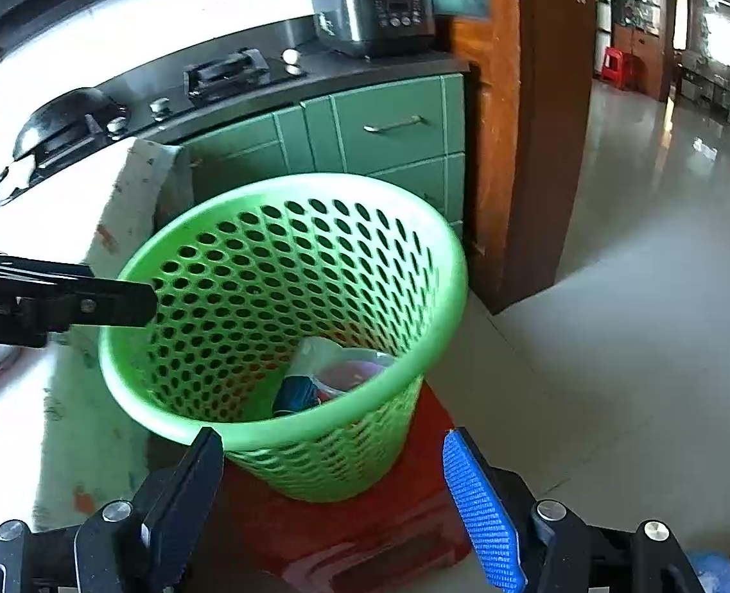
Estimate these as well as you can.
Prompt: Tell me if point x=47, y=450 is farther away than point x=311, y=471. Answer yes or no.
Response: No.

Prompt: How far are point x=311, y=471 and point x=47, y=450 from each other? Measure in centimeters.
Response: About 19.1cm.

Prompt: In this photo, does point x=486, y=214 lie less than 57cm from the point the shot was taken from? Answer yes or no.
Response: No.

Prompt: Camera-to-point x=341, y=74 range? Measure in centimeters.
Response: About 73.1cm.

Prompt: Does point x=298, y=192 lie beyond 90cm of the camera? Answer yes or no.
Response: No.

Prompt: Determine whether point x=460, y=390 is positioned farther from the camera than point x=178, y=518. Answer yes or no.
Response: Yes.

